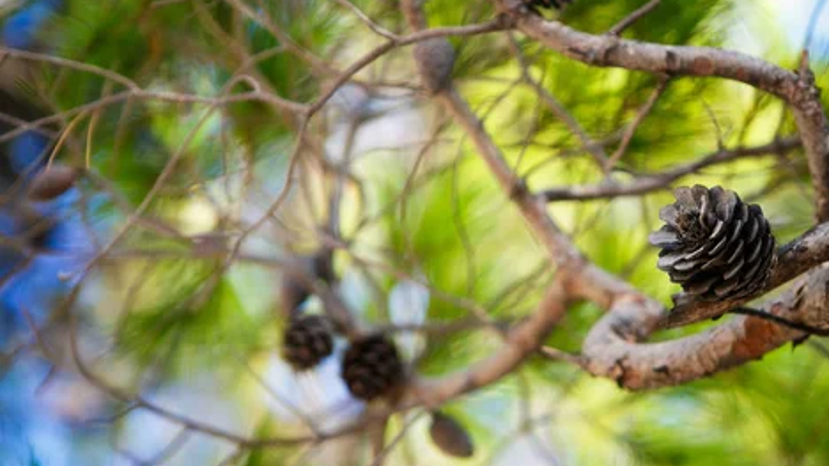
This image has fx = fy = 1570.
Before I do anything, I need to know how wide the pine cone at 714,243 is. Answer in centimeters. Just the number.
5.1
Guess how far the pine cone at 714,243 is from the lens. Answer in centimeters. Just the number.
76.3
